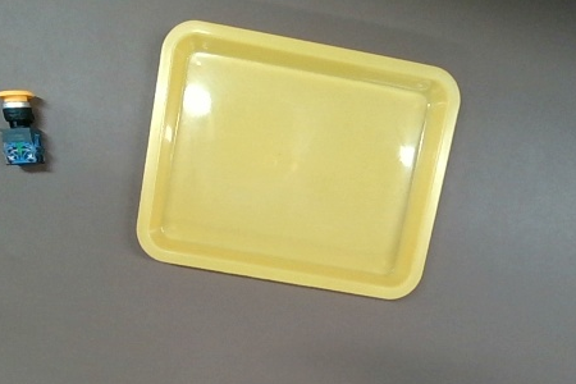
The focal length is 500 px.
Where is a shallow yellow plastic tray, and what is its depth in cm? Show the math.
Location: (298, 152)
Edge pixels: (151, 136), (441, 186)
Span in the image = √((441 − 151)² + (186 − 136)²) = 294 px
Physical span ≈ 33.3 cm
Distance = focal length × physical span ÷ span in the image = 500 × 33.3 ÷ 294 = 56.6 cm
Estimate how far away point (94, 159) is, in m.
0.57
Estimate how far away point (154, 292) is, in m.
0.60
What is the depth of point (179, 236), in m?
0.59
